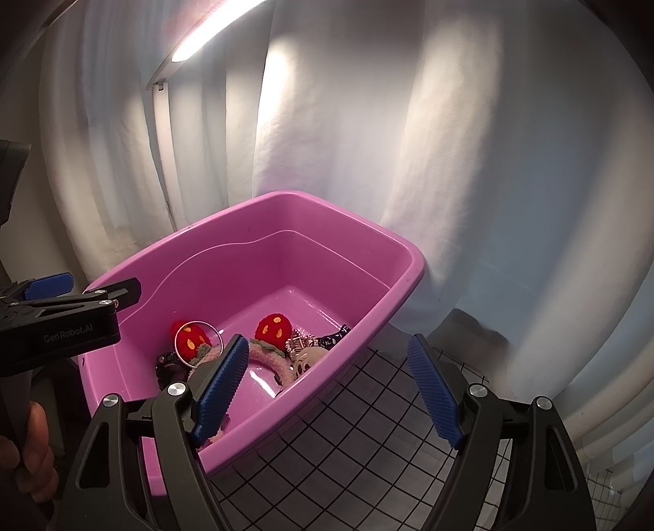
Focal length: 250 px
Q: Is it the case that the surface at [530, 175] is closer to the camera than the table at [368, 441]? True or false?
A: True
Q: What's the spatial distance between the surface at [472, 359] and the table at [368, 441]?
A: 0.226 meters
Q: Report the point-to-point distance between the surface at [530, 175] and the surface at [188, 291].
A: 0.453 meters
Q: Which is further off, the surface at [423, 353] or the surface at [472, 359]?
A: The surface at [472, 359]
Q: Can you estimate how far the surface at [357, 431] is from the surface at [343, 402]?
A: 0.049 meters
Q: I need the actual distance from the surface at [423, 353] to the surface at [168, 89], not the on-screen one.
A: 0.483 meters
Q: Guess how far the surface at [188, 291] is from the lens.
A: 0.307 meters
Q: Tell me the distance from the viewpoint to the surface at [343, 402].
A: 0.328 meters
